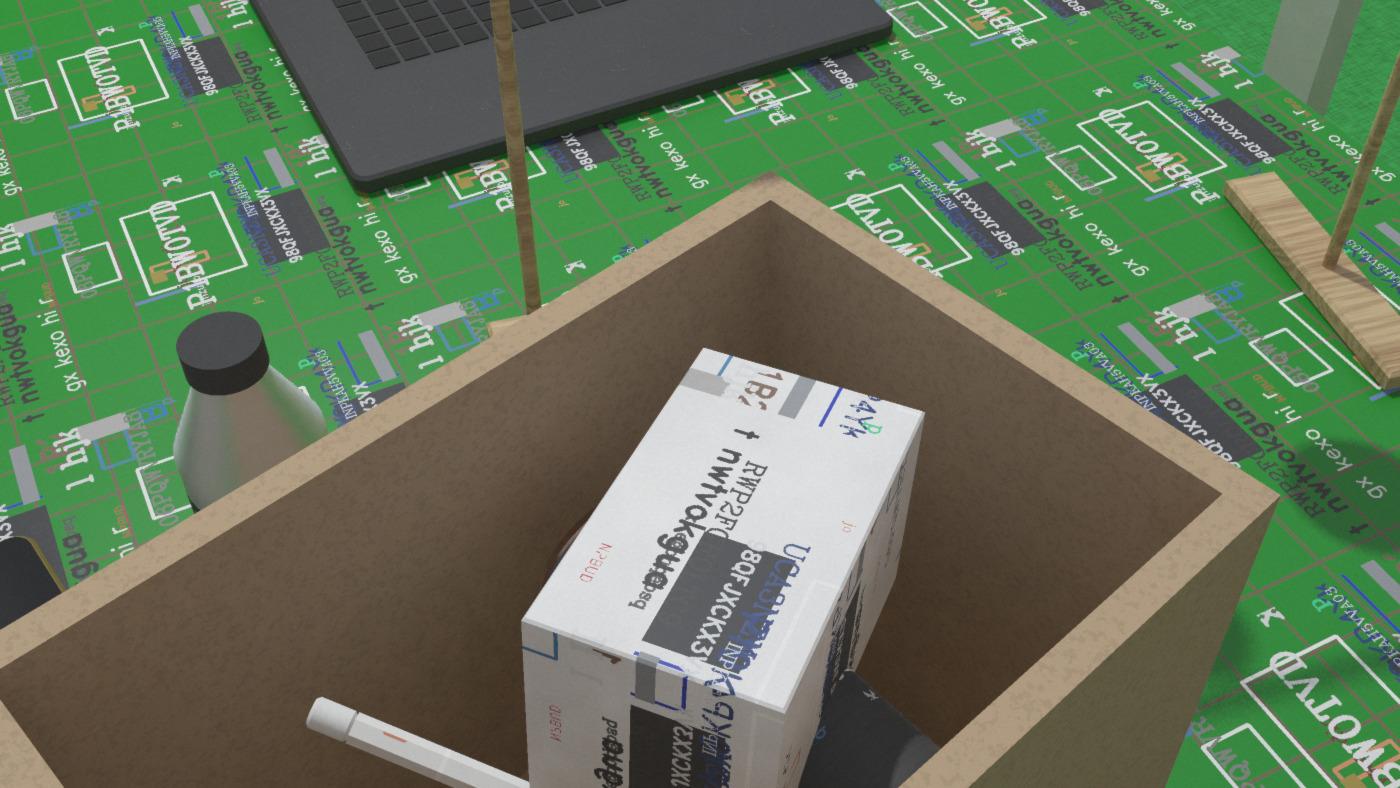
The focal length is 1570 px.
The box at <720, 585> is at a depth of 409 millimeters.
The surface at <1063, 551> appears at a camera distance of 501 millimeters.
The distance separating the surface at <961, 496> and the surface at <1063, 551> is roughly 42 millimeters.
